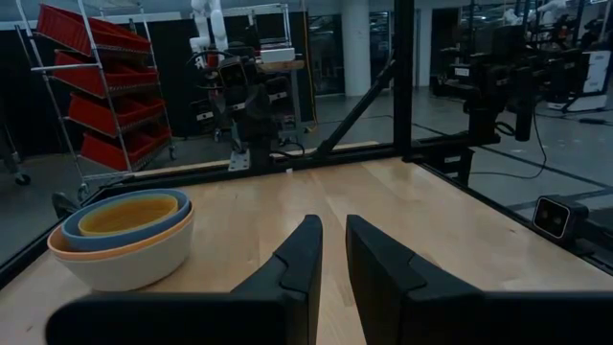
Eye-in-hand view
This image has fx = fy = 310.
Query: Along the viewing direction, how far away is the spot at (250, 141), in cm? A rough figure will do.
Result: 74
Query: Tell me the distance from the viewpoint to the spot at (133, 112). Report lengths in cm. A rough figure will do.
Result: 282
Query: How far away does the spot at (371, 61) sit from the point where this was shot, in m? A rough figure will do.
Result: 4.99
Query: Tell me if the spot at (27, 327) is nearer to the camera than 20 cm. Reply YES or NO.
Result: NO
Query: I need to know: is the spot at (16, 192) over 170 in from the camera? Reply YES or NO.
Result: NO
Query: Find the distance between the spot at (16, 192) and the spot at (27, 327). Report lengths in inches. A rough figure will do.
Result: 138
